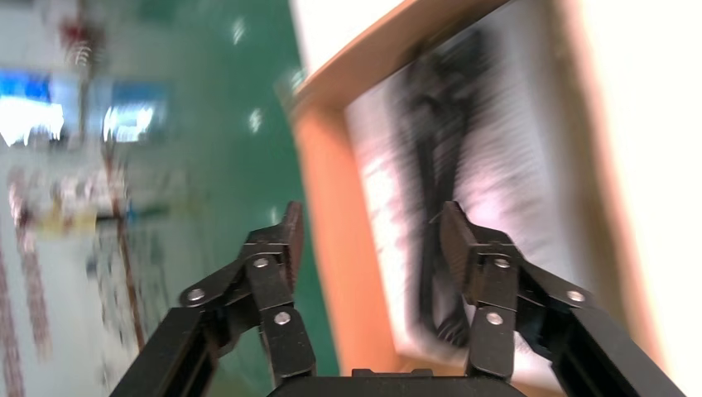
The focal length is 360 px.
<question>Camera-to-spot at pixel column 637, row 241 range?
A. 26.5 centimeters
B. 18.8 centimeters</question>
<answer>B.</answer>
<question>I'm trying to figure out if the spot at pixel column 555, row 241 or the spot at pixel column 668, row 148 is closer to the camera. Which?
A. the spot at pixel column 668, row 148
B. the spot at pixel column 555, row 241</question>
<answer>A.</answer>
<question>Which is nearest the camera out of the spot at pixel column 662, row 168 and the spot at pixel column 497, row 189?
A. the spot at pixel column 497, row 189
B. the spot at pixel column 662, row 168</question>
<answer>B.</answer>
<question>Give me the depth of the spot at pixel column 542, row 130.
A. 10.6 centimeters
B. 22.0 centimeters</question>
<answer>B.</answer>
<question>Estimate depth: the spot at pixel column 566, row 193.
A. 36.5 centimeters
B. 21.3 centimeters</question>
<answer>B.</answer>
